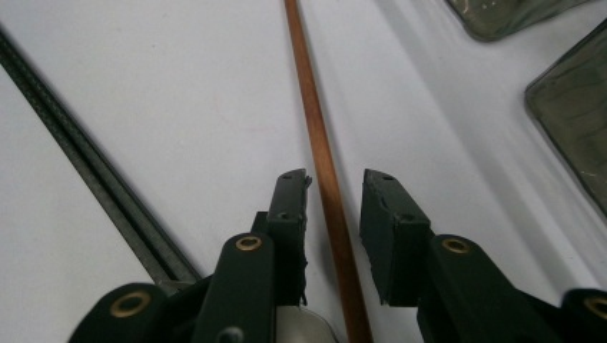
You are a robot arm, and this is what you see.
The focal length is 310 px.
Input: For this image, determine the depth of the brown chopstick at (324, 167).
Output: Maybe 126 mm.
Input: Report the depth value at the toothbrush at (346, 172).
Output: This image doesn't seem to have a toothbrush in it.
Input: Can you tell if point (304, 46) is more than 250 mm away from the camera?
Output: no
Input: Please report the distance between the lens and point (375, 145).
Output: Looks like 130 mm.
